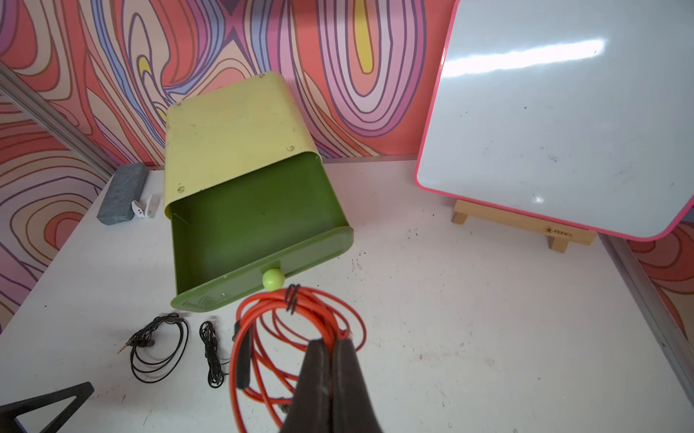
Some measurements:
Query: How far apart, point to point, are the open green drawer at pixel (259, 224) and point (556, 263)?
Result: 478 mm
Query: Which is nearest the camera out of point (512, 269) and the open green drawer at pixel (259, 224)?
Result: the open green drawer at pixel (259, 224)
Query: How much distance separates the camera from point (555, 217)?
Result: 386 mm
Query: What's the distance to point (430, 318) from the camera position?
Result: 386 mm
Query: Point (432, 138) is how far from the camera?
Result: 416 mm
Query: what depth is point (265, 198) at
Result: 341 mm
